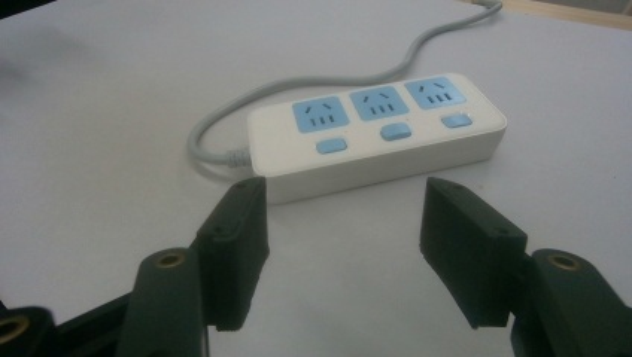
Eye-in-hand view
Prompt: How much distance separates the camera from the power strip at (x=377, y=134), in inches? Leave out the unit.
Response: 8

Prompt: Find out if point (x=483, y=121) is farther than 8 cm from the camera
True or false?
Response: true

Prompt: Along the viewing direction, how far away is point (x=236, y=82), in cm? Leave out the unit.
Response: 31

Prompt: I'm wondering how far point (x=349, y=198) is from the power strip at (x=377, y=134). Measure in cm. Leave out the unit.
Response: 4

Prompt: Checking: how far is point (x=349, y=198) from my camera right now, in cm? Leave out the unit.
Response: 21

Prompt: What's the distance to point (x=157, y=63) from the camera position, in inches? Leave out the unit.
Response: 13

